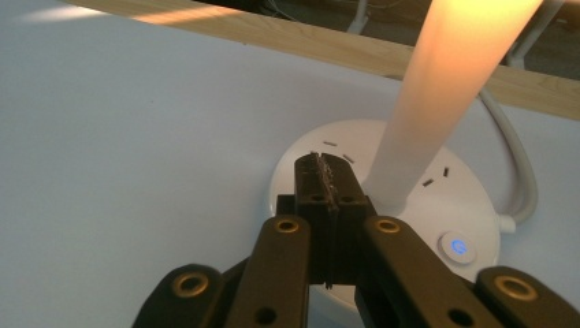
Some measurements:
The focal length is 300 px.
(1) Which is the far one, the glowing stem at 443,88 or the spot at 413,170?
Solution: The spot at 413,170.
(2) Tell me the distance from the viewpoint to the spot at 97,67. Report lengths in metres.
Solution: Approximately 0.253 metres.
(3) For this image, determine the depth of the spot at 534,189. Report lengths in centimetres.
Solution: Approximately 17.8 centimetres.
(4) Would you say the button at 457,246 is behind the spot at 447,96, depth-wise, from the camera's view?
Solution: Yep.
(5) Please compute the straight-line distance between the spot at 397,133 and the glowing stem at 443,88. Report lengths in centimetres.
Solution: Approximately 2.5 centimetres.
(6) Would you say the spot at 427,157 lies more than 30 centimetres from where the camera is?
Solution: Nope.
